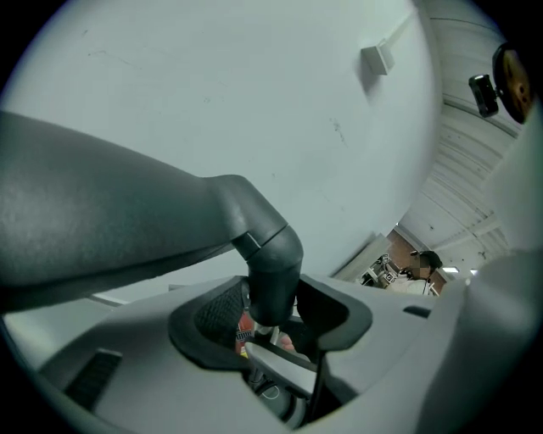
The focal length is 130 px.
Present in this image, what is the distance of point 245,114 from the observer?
0.614 feet

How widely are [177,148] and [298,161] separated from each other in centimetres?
24.8

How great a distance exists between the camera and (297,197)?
348 millimetres

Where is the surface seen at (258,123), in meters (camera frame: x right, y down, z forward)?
(-0.023, -0.170, 0.204)

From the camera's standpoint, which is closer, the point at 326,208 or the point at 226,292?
the point at 226,292

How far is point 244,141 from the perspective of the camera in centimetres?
21.6

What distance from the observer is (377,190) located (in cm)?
51.4

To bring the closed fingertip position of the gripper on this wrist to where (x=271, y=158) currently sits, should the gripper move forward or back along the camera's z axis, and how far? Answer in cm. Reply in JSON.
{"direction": "forward", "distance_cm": 14.6}

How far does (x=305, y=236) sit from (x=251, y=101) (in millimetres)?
448

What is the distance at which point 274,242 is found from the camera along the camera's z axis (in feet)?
0.239

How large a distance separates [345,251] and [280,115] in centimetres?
92.5

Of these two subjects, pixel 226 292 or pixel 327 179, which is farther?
pixel 327 179

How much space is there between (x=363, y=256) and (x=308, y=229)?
0.818 meters

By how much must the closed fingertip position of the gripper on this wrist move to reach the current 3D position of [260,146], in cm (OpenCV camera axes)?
(-2.8, -19.1, 12.3)

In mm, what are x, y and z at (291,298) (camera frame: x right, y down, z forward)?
(15, 61, 84)

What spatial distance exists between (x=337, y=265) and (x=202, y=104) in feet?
3.999

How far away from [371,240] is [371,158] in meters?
0.966

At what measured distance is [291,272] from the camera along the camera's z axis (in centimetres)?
7.6

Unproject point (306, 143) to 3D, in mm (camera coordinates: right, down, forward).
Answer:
(81, -164, 261)

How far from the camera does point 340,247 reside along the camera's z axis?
2.416ft

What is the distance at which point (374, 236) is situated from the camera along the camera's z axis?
981 mm

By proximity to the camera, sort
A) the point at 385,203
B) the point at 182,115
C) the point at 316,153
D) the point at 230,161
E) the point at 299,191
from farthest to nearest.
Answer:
the point at 385,203
the point at 299,191
the point at 316,153
the point at 230,161
the point at 182,115

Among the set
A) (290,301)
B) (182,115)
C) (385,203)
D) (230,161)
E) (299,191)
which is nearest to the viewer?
(290,301)

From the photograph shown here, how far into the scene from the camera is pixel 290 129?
23.0cm

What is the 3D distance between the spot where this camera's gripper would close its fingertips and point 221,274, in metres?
0.390

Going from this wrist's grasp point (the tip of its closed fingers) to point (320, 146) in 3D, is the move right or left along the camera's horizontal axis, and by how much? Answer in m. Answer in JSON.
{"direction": "right", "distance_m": 0.112}
